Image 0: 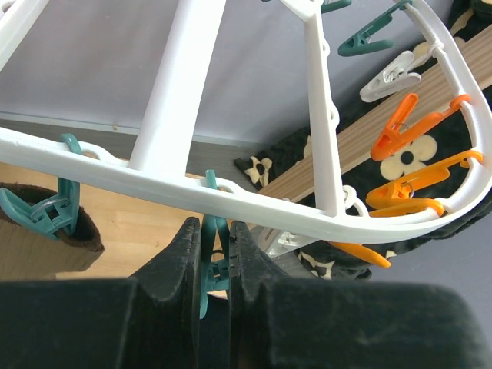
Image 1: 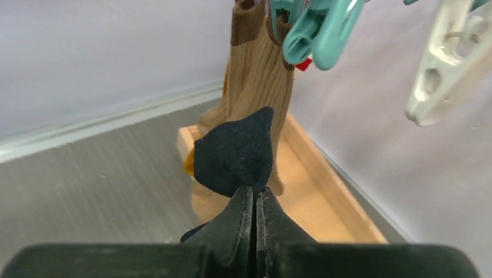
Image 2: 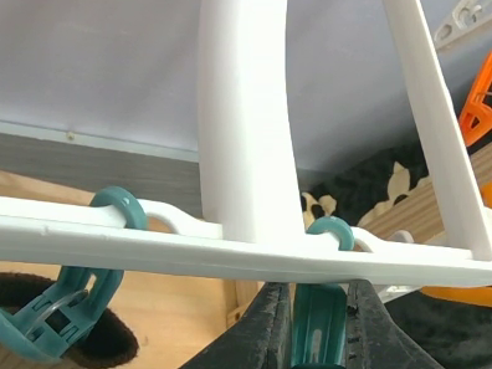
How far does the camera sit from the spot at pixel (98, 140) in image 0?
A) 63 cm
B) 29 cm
A
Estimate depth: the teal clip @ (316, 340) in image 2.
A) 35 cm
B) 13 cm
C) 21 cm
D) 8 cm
B
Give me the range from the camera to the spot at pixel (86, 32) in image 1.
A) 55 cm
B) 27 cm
A
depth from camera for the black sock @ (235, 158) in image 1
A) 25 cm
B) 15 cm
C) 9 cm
B
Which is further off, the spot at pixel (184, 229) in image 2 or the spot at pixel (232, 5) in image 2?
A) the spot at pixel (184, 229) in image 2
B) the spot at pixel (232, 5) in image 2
B
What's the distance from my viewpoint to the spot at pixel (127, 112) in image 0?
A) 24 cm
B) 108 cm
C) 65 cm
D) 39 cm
C
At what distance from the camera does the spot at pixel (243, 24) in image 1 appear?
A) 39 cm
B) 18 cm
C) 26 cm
C
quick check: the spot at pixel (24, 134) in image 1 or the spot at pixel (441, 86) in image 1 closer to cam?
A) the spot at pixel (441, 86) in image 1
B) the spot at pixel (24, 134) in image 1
A
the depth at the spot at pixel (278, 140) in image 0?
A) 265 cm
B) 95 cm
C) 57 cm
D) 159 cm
B
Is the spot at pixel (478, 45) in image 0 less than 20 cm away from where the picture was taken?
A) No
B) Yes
A
